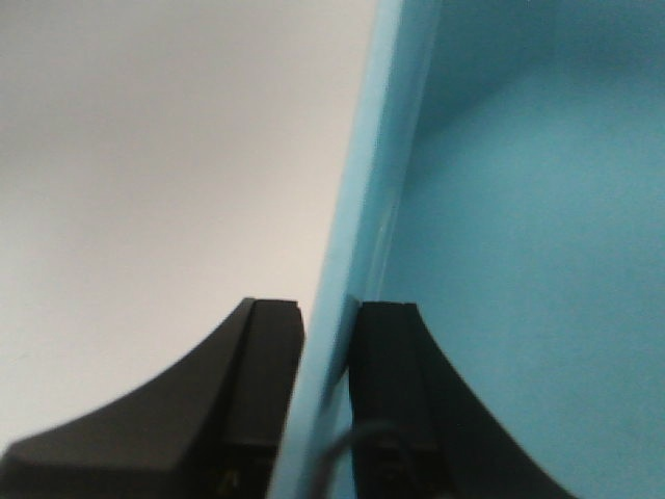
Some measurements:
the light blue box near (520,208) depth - 205 mm
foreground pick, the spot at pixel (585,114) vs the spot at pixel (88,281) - The spot at pixel (585,114)
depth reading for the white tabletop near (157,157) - 301 mm
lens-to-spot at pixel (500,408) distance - 196 mm
